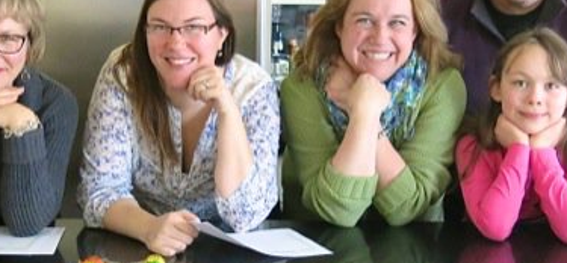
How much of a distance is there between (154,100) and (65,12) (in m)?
1.36

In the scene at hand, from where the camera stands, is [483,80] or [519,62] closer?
[519,62]

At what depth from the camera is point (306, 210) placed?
206 cm

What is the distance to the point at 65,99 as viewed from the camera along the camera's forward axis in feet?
6.05

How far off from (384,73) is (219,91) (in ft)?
1.27

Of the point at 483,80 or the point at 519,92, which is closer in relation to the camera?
the point at 519,92

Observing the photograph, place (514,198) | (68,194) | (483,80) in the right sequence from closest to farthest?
(514,198), (483,80), (68,194)

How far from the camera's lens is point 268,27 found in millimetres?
3246

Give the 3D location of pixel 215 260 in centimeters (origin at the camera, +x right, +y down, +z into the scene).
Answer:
(-12, 23, 157)

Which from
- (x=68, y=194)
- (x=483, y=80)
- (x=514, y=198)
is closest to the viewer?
(x=514, y=198)

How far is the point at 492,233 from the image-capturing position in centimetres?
176

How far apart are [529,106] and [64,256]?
94cm

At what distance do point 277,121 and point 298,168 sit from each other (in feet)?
0.43

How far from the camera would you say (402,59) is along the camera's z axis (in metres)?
1.95

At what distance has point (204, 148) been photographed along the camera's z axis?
1892 millimetres

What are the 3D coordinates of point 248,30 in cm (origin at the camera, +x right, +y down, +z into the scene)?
(-13, -36, 321)

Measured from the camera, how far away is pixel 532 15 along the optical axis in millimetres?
2549

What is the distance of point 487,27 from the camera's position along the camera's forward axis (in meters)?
2.52

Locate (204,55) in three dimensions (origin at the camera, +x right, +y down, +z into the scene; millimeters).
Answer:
(-161, -156, 1826)

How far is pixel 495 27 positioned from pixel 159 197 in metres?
1.14

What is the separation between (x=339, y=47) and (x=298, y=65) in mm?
104

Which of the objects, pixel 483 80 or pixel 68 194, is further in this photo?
pixel 68 194

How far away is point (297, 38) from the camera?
3611mm
